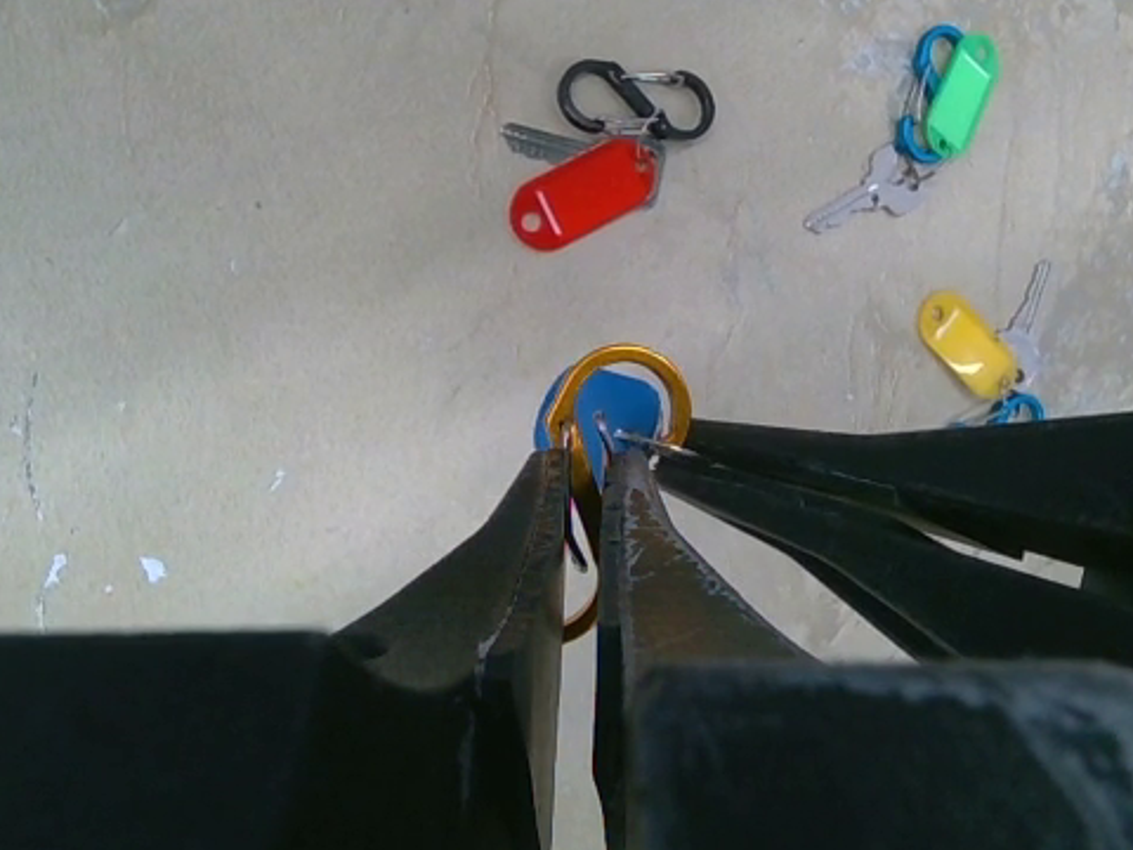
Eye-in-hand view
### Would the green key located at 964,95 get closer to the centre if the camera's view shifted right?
Yes.

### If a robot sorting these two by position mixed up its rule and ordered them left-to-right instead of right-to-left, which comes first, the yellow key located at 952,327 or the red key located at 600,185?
The red key.

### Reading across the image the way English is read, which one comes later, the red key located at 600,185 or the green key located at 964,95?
The green key.

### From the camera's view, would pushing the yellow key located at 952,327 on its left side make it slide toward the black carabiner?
No.

